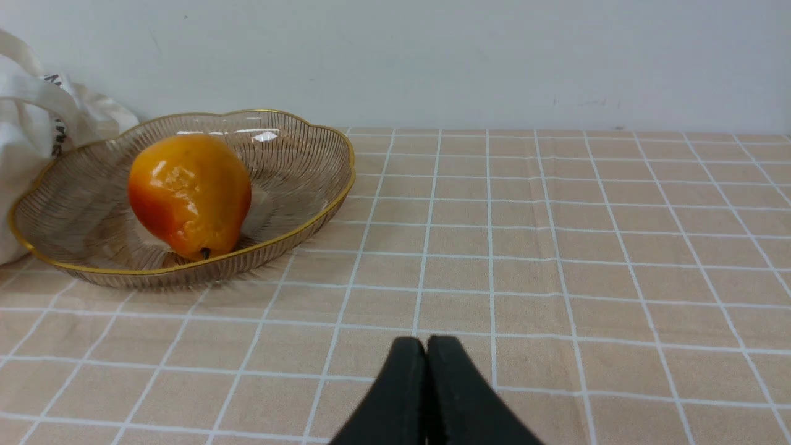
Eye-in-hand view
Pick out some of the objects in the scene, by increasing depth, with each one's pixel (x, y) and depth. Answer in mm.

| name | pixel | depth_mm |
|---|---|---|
| orange fruit | [192, 193] | 363 |
| white cloth bag | [44, 115] | 426 |
| glass bowl | [77, 218] | 427 |

